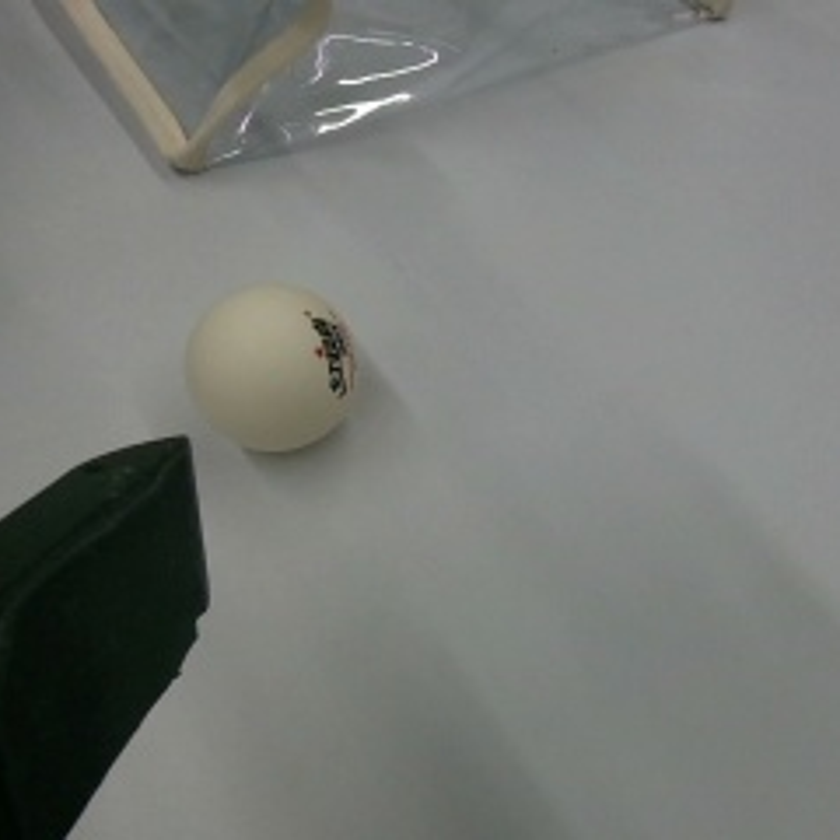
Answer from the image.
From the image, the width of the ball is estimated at 0.037 meters.
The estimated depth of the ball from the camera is 0.164 meters.
